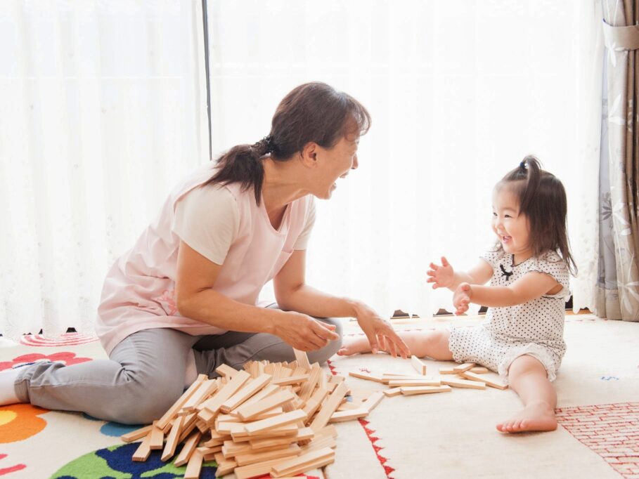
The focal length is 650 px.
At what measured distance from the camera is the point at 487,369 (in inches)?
85.9

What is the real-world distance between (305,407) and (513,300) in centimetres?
77

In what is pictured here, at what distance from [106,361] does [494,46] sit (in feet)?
6.77

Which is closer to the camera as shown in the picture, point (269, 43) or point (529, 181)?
point (529, 181)

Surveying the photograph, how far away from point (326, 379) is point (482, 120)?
1484 millimetres

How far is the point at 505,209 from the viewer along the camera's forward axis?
7.06 feet

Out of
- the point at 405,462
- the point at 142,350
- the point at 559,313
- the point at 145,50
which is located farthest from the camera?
the point at 145,50

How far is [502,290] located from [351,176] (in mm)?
965

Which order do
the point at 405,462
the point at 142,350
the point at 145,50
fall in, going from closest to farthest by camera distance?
the point at 405,462, the point at 142,350, the point at 145,50

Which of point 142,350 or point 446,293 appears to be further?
point 446,293

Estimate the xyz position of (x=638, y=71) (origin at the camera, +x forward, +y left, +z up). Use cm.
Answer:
(279, -136, 72)

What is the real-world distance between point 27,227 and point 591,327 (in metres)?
2.38

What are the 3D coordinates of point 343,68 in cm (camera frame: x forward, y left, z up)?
(275, -10, 72)

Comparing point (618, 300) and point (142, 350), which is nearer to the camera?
point (142, 350)

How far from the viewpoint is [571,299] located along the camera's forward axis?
10.1ft

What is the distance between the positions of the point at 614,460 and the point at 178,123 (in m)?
1.99

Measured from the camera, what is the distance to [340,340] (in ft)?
7.37

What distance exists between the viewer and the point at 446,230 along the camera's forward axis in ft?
9.54

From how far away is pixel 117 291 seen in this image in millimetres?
1970

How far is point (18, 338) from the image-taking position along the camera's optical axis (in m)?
2.67

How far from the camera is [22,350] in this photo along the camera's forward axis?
252cm

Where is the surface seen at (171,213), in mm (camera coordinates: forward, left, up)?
(1930, 436, 78)

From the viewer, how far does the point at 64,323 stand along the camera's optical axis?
8.93 ft
